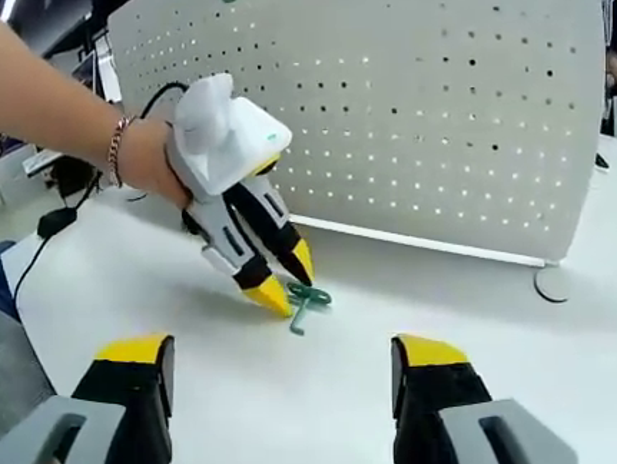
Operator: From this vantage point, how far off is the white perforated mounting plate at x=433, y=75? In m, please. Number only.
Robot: 0.234
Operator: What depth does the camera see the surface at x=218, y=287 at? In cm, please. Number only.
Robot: 31.3
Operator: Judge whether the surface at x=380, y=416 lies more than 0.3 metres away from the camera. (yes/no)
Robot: no
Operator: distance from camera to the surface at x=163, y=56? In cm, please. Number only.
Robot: 35.9
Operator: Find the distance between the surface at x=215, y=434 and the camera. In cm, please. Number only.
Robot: 17.6
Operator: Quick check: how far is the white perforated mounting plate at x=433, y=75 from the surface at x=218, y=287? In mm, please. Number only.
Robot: 303
